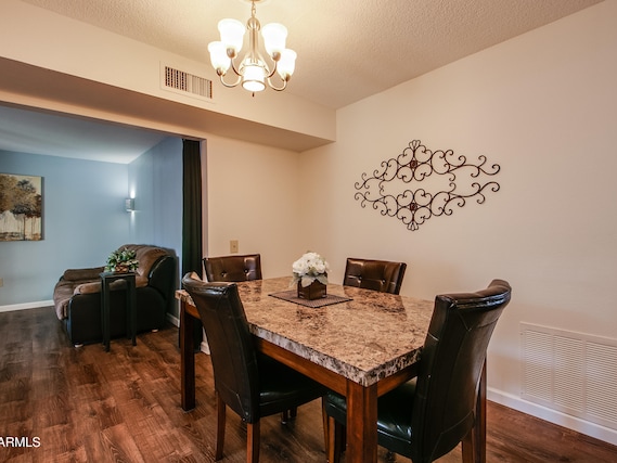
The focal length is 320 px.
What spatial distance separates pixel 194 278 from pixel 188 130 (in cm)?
177

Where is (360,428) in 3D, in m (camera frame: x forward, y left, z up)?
(0.93, -0.15, -0.58)

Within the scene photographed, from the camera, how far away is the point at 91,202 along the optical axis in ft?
17.5

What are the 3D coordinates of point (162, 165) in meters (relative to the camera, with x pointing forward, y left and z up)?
(4.32, 1.98, 0.90)

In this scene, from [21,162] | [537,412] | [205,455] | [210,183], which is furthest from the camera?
[21,162]

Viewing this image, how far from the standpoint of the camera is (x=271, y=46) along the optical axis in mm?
1533

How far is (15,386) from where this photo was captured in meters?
2.42

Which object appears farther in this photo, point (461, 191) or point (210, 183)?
point (210, 183)

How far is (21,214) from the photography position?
4735mm

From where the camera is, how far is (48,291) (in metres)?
5.00

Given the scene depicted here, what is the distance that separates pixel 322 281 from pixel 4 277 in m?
5.37

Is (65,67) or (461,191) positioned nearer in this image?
(65,67)

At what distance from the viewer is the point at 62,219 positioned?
16.7 ft

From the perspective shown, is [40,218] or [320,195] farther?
[40,218]

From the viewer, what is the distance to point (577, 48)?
1.88 metres

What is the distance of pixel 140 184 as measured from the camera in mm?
5144

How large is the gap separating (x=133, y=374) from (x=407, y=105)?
3.24 metres

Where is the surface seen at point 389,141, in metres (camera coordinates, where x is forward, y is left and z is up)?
(2.87, -0.74, 0.81)

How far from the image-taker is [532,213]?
204 cm

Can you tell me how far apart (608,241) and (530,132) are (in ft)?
2.58

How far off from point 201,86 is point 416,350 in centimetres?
235

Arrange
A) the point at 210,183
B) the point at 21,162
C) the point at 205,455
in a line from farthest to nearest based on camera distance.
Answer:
1. the point at 21,162
2. the point at 210,183
3. the point at 205,455

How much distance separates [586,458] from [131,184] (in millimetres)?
6297
